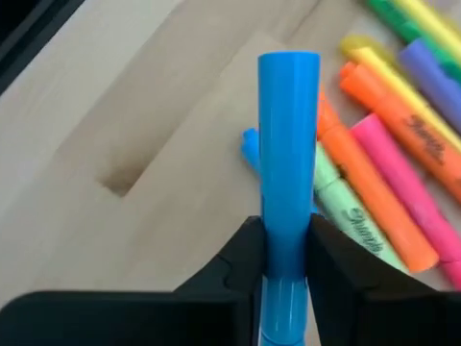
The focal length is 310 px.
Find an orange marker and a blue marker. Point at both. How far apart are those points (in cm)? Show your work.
Orange marker: pixel (417, 254), depth ≈ 17.4 cm
Blue marker: pixel (289, 68), depth ≈ 8.1 cm
Offset across the image ≈ 11.0 cm
Depth offset = 17.4 − 8.1 = 9.3 cm
Distance = √(offset across the image² + depth offset²) = √(11.0² + 9.3²) = 14.4 cm
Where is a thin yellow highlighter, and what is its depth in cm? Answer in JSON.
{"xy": [359, 47], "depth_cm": 18.5}
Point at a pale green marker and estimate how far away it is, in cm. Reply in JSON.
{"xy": [345, 210], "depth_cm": 17.7}
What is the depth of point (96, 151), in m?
0.194
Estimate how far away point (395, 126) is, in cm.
18.3
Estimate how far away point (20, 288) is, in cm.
18.6
